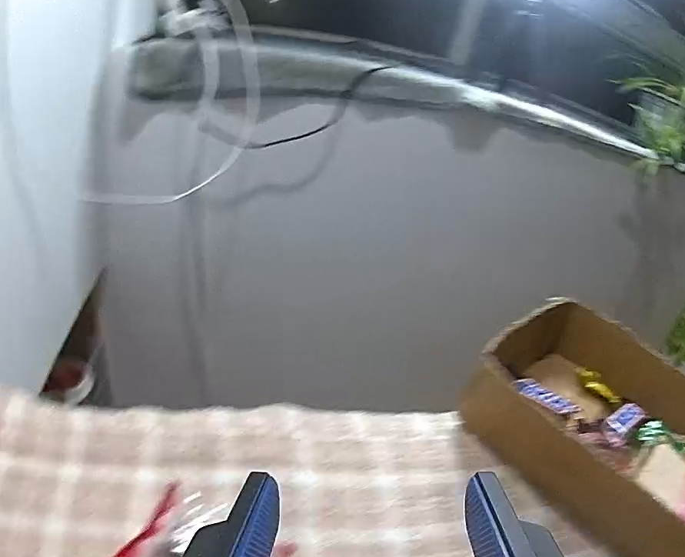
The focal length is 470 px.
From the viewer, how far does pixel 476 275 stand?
0.72 metres

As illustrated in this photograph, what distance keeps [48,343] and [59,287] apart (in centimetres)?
6.8

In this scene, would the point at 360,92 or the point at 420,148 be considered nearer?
the point at 360,92

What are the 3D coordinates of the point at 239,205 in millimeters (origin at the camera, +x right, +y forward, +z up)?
(-140, 632, 102)

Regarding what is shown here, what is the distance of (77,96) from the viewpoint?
44.9cm

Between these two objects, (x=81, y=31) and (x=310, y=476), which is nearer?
(x=310, y=476)

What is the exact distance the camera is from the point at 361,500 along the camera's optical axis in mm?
249

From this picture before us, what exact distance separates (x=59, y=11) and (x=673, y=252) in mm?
1003

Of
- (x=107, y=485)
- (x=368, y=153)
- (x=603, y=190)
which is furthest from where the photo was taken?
(x=603, y=190)

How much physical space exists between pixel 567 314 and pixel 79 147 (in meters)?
0.56

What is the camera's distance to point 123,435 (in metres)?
0.26

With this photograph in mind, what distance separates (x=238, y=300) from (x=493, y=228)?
39.8cm

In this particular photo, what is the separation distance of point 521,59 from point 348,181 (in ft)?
1.10

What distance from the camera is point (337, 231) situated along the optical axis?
2.186 ft

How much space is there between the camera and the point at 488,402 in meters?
0.29

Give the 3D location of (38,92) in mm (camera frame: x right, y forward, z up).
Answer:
(-284, 353, 187)

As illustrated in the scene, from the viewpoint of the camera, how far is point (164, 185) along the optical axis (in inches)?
23.74

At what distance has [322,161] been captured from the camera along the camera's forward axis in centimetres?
61.6

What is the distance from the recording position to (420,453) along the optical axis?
0.946ft

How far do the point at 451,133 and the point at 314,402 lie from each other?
20.00 inches

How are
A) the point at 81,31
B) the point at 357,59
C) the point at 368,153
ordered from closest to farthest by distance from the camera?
the point at 81,31
the point at 357,59
the point at 368,153

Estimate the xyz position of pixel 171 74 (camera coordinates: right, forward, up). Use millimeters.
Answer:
(-208, 517, 256)

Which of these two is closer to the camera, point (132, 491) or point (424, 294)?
point (132, 491)
